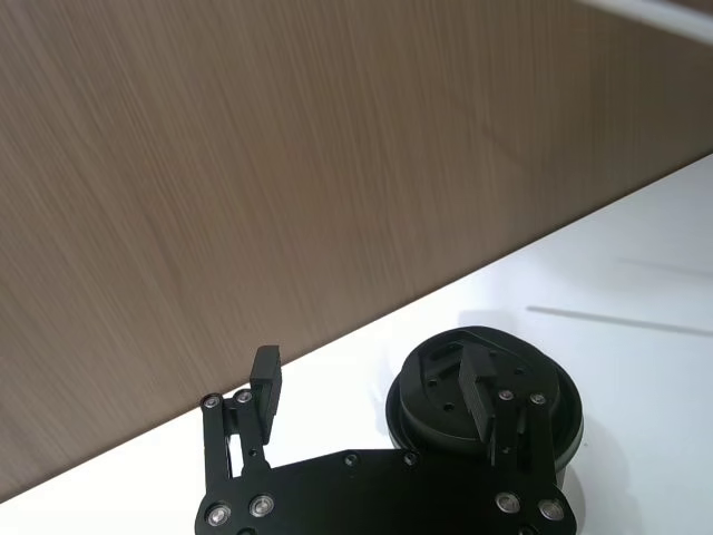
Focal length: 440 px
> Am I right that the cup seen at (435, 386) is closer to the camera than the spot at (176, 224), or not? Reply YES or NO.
YES
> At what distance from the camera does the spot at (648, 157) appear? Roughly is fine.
Roughly 57 cm
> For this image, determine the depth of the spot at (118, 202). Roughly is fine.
Roughly 32 cm
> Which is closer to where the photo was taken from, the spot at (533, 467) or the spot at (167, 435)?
The spot at (533, 467)
